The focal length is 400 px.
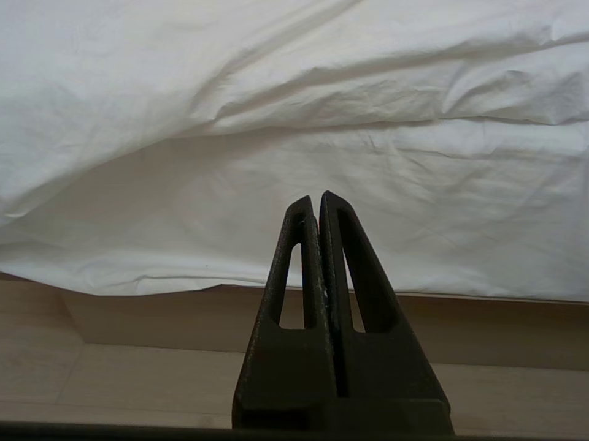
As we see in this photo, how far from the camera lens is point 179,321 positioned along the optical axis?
2.567 ft

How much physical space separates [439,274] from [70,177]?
1.563 feet

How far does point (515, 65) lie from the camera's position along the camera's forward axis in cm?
44.3

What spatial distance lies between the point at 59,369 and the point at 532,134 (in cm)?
92.3

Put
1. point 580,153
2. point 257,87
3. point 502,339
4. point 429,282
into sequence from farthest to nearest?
point 502,339
point 429,282
point 580,153
point 257,87

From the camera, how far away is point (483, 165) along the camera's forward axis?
1.591ft

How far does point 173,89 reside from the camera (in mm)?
385

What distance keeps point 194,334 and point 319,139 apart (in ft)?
1.717

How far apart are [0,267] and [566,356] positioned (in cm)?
104.5

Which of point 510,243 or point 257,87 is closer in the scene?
point 257,87

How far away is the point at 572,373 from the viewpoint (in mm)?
860

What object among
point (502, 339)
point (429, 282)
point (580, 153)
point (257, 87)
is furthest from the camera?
point (502, 339)

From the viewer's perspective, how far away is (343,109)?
437 mm

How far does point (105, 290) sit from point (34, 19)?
34.3cm

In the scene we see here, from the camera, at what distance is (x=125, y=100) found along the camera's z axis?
38.2cm

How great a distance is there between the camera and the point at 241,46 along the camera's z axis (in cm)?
40.3

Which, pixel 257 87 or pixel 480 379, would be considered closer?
pixel 257 87

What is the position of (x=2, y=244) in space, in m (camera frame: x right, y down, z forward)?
(-0.433, 0.035, 0.584)

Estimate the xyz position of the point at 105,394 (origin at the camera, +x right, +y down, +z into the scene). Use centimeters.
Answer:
(-37.3, 34.4, 77.8)

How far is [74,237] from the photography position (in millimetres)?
571

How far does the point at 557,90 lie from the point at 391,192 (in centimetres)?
20.7

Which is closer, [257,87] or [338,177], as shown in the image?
[257,87]

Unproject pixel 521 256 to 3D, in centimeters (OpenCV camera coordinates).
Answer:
(30.2, 4.9, 54.6)
